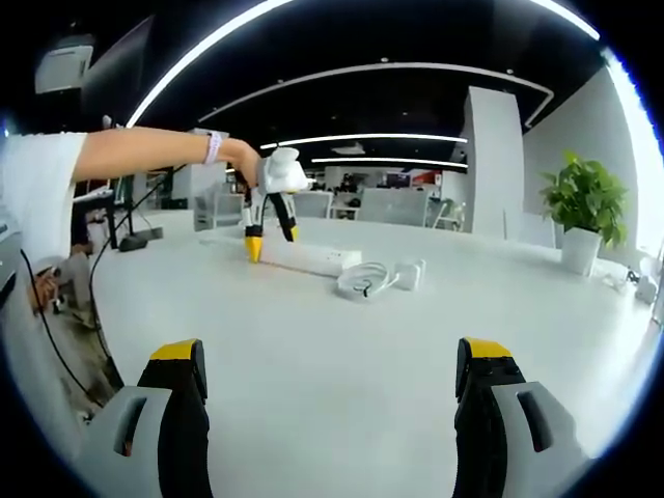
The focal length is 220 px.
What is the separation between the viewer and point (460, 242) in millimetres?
692

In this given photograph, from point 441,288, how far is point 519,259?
42.0 cm

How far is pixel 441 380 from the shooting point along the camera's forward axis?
12.3 cm

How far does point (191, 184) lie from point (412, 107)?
14.265 ft

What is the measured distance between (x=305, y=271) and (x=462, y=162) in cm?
505.7

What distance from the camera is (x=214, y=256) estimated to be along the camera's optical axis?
1.338 ft

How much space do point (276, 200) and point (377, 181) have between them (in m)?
4.641

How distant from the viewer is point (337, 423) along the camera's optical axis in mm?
95

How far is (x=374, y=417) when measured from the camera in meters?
0.099

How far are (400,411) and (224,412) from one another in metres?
0.106

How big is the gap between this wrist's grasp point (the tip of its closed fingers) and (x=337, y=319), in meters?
0.088

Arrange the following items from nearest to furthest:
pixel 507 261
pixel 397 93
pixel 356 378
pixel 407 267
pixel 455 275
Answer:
pixel 356 378 → pixel 407 267 → pixel 455 275 → pixel 507 261 → pixel 397 93

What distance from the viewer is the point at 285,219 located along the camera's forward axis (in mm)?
438

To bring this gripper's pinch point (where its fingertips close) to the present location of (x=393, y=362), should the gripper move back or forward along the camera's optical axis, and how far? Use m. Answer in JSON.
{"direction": "forward", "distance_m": 0.021}

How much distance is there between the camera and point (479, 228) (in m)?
2.155

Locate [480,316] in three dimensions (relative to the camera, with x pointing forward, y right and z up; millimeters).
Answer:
(203, 175, -79)

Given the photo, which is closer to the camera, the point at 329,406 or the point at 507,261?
the point at 329,406

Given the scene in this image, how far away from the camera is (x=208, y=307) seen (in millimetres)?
214

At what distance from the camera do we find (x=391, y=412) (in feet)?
0.334

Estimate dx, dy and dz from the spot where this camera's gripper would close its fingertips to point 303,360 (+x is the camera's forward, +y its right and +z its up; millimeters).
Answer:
(24, -32, -30)

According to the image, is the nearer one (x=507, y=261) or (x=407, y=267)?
(x=407, y=267)

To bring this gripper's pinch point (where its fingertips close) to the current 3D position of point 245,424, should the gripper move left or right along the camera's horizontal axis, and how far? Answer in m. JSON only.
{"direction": "left", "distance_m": 0.059}

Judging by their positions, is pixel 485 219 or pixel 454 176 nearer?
pixel 485 219

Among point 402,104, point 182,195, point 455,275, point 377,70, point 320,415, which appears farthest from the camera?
point 182,195

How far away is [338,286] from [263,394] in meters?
0.179

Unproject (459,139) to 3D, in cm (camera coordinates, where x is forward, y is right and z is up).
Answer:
(328.6, 244.9, 208.1)

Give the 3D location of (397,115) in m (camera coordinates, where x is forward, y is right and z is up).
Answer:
(3.267, 1.201, 2.371)
